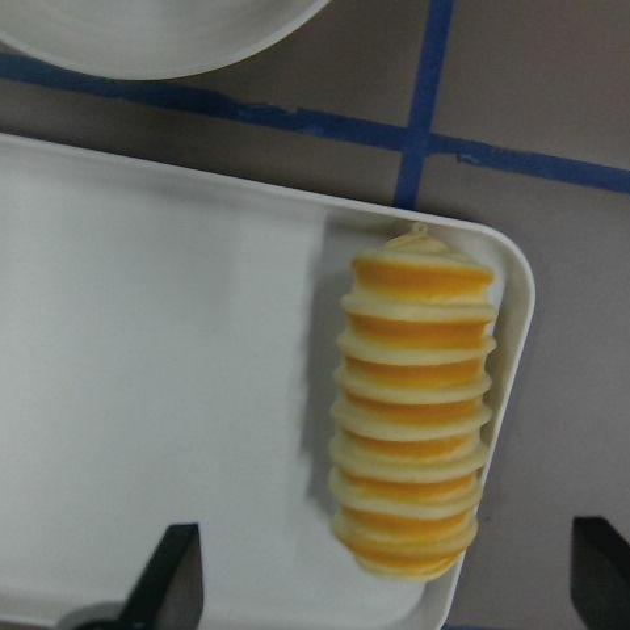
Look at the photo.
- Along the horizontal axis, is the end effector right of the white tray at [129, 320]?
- Yes
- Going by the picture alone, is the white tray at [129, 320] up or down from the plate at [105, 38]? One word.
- Down
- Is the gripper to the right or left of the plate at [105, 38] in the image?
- Right
